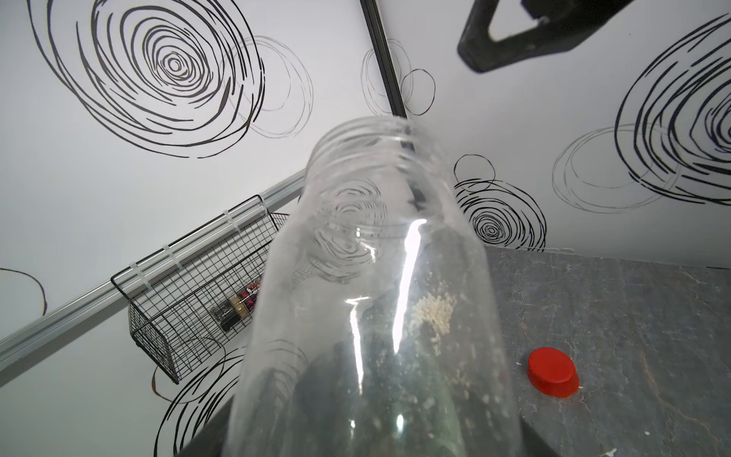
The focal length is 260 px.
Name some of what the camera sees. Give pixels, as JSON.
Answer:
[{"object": "jar", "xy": [375, 297]}]

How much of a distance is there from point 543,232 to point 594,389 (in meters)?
0.422

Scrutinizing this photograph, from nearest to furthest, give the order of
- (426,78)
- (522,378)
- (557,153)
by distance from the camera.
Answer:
(522,378) → (557,153) → (426,78)

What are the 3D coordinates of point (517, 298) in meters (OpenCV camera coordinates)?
(0.366, 0.152, 0.607)

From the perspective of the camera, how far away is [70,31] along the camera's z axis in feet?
1.157

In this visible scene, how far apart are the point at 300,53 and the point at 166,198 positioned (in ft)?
1.338

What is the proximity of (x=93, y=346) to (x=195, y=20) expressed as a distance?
530 millimetres

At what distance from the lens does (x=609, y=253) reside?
647 mm

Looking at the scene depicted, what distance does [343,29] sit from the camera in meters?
0.657

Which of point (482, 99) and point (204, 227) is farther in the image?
point (482, 99)

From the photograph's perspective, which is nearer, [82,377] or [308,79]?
[82,377]

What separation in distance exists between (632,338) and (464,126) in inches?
22.10

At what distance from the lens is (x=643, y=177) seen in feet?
1.757

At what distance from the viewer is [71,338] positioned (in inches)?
14.60

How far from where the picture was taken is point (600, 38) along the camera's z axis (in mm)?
474

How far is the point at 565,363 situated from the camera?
1.406 feet

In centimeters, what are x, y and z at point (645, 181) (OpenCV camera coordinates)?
(59.3, -9.6, 53.6)

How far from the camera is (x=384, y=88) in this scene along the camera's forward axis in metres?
0.772
